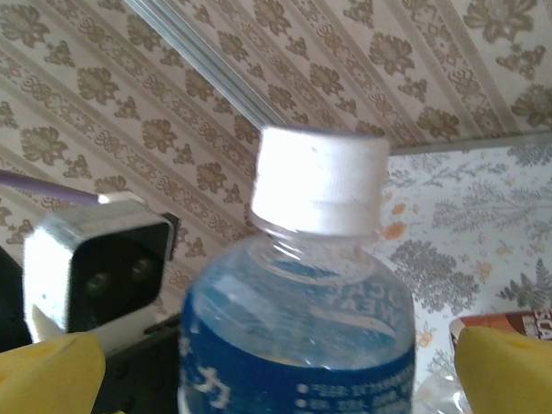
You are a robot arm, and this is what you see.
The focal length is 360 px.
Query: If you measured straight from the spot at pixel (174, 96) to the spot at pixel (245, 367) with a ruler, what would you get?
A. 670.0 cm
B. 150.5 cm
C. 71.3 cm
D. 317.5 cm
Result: C
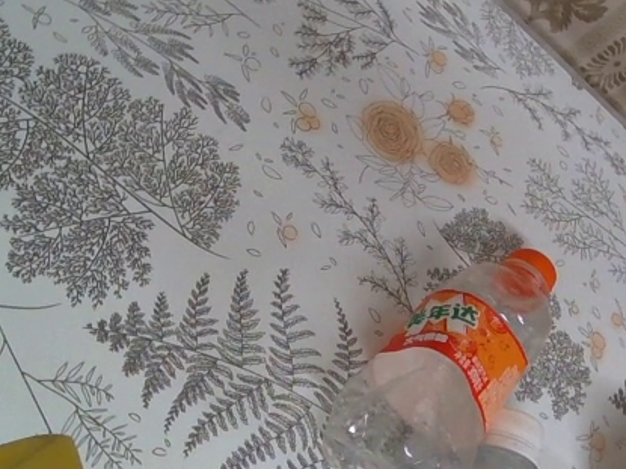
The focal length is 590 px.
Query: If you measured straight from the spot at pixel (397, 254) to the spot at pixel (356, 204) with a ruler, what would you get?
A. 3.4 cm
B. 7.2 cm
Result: A
